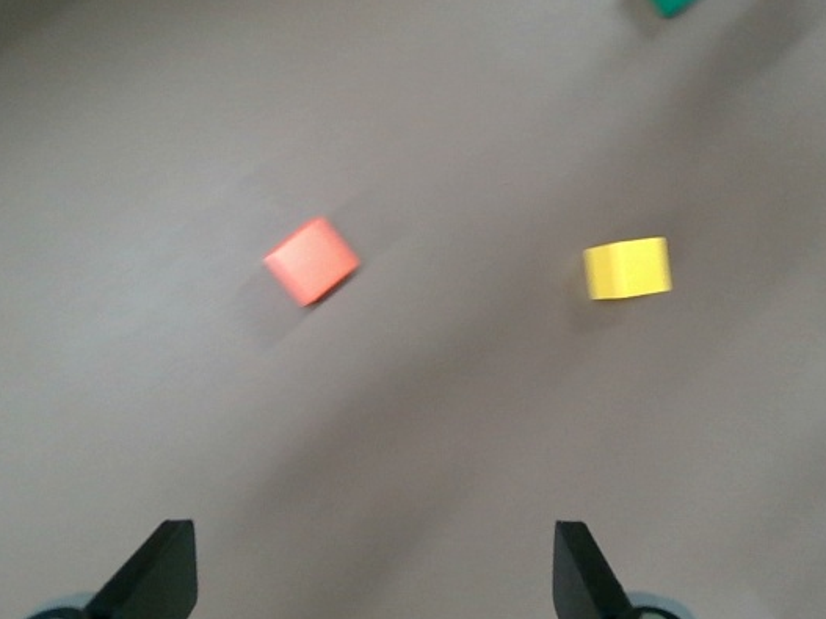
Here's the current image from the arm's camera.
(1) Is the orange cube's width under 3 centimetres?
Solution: No
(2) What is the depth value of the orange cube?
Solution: 47.8 centimetres
